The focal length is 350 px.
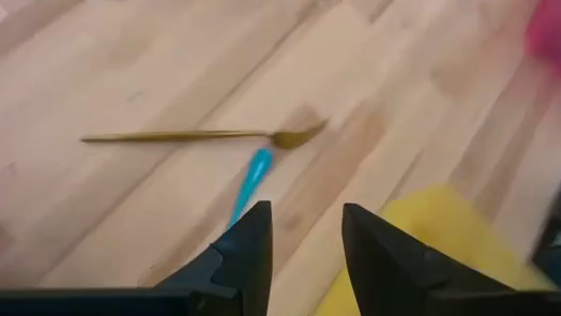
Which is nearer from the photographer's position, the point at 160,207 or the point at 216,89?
the point at 160,207

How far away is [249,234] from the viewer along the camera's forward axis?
0.08 m

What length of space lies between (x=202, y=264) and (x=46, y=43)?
0.30 metres

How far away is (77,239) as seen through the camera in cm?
26.4

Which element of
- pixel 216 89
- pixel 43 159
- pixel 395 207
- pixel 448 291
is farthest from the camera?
pixel 395 207

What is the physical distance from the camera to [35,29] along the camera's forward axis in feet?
0.91

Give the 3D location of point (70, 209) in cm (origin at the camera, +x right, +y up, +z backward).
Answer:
(-16.3, -4.0, -26.6)

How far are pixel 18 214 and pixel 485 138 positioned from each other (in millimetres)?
476

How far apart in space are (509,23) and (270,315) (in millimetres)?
480

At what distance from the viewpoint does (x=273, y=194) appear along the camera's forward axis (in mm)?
320

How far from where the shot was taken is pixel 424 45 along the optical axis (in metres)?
0.41

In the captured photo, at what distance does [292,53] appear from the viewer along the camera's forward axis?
1.150ft

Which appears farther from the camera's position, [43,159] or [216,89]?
[216,89]

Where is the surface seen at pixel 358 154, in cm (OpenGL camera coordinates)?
(7.9, 0.3, -35.6)

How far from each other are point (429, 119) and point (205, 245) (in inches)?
11.05

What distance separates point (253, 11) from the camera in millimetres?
344

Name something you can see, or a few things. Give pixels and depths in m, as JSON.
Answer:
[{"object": "teal-handled fork", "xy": [251, 180], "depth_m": 0.315}, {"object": "gold fork", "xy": [205, 136], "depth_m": 0.308}]

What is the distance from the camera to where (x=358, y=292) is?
91mm
